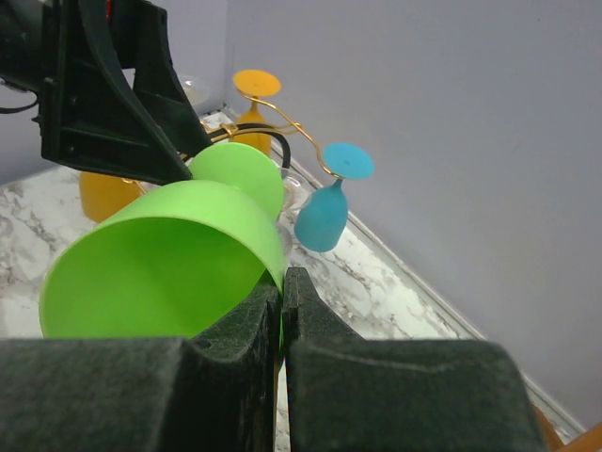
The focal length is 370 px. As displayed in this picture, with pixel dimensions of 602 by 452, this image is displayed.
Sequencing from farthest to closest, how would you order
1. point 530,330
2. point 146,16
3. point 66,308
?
1. point 530,330
2. point 146,16
3. point 66,308

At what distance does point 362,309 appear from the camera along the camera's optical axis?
683 millimetres

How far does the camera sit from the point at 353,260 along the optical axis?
0.747 metres

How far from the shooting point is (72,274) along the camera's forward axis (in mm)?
129

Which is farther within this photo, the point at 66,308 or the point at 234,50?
the point at 234,50

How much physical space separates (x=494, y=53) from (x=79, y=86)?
0.493m

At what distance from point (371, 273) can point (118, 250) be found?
2.060 ft

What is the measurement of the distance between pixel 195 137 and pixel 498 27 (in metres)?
0.420

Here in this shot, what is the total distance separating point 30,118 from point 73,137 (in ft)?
1.929

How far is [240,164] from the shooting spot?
0.260 m

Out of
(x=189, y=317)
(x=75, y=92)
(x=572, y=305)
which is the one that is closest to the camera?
(x=189, y=317)

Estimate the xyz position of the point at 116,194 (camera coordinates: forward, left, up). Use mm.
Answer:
(508, 258, 46)

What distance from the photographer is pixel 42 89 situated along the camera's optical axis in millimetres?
210

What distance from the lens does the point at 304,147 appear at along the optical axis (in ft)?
2.779

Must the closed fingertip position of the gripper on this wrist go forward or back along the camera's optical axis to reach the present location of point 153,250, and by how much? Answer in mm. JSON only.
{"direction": "forward", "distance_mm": 19}

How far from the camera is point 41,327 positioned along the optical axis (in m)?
0.121

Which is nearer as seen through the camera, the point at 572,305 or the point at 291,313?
the point at 291,313

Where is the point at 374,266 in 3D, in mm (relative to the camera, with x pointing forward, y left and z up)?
(750, -146, -77)

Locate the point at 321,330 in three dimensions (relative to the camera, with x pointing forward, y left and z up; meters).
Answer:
(0.083, -0.004, -0.023)

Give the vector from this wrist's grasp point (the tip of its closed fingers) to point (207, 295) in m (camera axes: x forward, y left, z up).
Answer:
(0.034, 0.040, -0.015)

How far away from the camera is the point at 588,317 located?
1.795 ft

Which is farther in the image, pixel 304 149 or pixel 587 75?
pixel 304 149

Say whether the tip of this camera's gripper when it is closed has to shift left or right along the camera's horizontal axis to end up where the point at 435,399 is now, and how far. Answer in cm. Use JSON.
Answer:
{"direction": "right", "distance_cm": 1.8}

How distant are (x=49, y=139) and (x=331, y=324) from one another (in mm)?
219

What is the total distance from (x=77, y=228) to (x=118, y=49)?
1.656 feet

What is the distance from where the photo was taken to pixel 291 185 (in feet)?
1.481

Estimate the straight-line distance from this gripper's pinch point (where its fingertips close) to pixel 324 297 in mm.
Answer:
545
